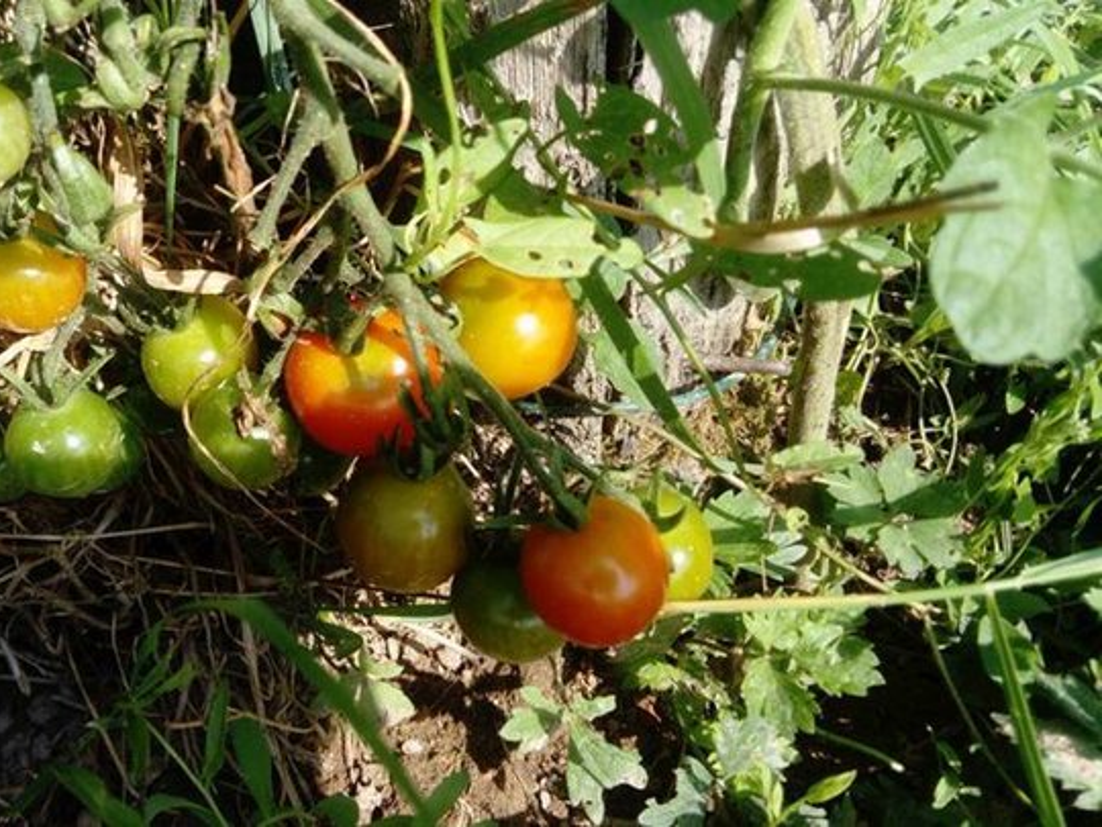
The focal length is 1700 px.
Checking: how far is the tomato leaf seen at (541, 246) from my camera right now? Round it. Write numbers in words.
Thirty-two centimetres.

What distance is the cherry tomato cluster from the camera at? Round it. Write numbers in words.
Thirty-three centimetres.

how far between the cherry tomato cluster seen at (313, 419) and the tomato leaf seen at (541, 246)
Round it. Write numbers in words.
Six centimetres.

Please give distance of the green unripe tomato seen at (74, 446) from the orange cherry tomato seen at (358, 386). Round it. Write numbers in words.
Seven centimetres.

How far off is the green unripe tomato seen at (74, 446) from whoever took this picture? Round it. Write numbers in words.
Thirty-six centimetres.

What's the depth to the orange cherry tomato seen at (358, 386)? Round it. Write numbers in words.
Thirty-three centimetres.

